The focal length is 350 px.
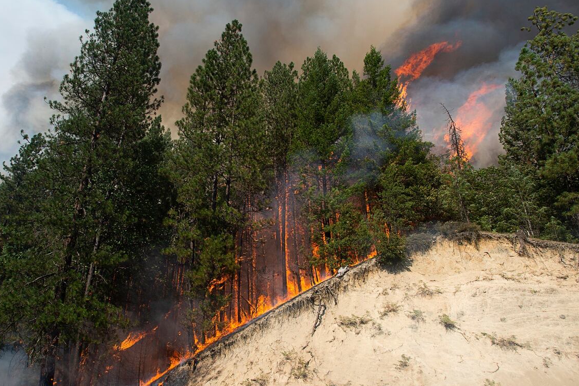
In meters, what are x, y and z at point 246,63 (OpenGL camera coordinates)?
(-2.97, 8.73, -23.56)

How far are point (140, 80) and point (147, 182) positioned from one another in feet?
19.8

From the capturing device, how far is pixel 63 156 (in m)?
17.3

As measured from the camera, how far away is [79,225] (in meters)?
16.2

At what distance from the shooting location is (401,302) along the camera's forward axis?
16466mm

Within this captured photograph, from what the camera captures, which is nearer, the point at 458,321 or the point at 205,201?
the point at 458,321

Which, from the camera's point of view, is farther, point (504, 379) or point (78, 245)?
point (78, 245)

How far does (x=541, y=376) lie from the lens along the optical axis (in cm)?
1303

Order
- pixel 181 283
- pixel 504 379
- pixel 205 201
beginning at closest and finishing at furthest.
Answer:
pixel 504 379 < pixel 205 201 < pixel 181 283

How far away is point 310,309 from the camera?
16.9 metres

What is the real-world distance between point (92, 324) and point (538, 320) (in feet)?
62.4

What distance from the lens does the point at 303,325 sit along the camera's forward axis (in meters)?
16.4

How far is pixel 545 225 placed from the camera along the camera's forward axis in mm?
20334

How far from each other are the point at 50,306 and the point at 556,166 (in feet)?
83.3

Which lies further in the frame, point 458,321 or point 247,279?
point 247,279

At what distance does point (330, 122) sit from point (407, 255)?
394 inches

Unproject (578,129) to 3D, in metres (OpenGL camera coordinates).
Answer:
(14.69, 3.21, -19.80)

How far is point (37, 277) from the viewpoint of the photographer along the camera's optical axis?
50.2 ft

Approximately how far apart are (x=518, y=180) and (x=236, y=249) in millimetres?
16365

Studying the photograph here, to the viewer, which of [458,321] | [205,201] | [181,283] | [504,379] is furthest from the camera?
[181,283]

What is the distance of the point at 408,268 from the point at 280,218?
11593mm

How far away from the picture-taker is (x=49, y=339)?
1469cm

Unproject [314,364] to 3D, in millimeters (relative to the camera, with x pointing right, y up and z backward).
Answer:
(991, -7190, -14749)
